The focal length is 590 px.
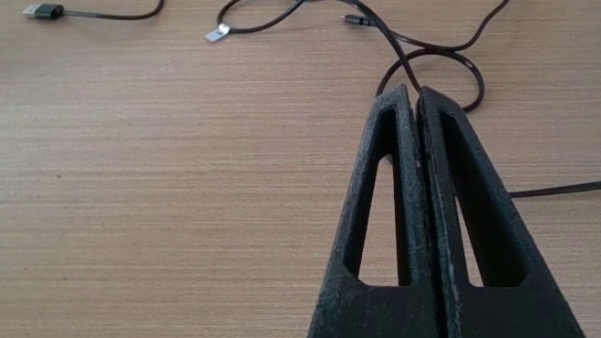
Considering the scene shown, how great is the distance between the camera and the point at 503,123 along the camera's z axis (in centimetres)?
36.0

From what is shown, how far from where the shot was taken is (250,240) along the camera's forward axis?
327 millimetres

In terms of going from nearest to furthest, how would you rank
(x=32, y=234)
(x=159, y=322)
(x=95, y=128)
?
(x=159, y=322), (x=32, y=234), (x=95, y=128)

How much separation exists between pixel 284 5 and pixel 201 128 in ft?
0.441

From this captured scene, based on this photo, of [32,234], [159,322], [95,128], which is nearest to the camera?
[159,322]

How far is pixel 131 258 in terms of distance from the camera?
0.328 metres

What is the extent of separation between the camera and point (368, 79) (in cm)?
39.4

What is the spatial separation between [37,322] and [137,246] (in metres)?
0.057

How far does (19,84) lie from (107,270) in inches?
6.95

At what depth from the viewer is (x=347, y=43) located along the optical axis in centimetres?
42.0

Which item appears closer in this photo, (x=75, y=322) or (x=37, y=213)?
(x=75, y=322)

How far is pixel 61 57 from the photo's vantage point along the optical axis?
442mm

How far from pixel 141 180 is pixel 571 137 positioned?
0.260m

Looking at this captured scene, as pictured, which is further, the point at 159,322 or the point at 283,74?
the point at 283,74

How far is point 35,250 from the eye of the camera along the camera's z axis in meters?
0.339

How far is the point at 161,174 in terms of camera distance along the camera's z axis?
1.189ft

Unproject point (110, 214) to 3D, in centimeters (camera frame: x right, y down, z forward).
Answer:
(-10.5, 2.4, 34.8)

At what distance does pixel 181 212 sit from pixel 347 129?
0.109 m

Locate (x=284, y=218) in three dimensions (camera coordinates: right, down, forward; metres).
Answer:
(-0.008, 0.026, 0.334)

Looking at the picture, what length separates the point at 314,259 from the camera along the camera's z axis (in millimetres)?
315

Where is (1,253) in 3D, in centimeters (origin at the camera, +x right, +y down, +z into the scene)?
(-15.9, 4.4, 34.0)

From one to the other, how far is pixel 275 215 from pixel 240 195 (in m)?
0.026
